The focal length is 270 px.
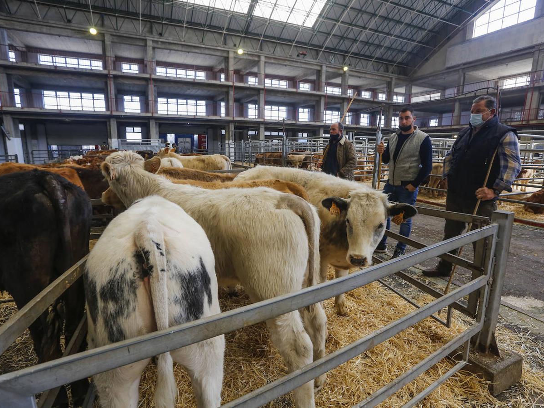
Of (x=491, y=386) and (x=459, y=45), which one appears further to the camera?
(x=459, y=45)

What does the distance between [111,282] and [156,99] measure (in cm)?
2883

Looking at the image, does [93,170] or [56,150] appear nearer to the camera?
[93,170]

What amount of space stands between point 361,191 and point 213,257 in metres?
2.09

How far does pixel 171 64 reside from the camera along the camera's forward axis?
28.0 metres

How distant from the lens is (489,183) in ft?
11.4

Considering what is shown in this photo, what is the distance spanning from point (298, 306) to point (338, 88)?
38266mm

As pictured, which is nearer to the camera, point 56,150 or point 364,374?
point 364,374

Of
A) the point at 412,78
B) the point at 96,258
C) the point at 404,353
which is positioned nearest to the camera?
the point at 96,258

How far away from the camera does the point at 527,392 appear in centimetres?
214

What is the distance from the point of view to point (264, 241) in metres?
2.03

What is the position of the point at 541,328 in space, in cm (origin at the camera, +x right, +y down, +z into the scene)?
(282, 131, 279)

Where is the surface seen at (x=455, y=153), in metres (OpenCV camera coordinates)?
(2.61, -0.72, 3.79)

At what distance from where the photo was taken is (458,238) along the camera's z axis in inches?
69.0

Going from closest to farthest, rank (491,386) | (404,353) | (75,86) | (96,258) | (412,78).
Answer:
(96,258) → (491,386) → (404,353) → (75,86) → (412,78)

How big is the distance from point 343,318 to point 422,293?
4.15 ft

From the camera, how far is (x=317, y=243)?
2.33m

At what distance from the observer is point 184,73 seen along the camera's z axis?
28804mm

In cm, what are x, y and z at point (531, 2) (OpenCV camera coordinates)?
(2318, -1803, 2379)

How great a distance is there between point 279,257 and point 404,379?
3.71 ft

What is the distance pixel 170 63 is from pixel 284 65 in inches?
465

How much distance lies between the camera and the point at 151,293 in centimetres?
123

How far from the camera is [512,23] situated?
982 inches
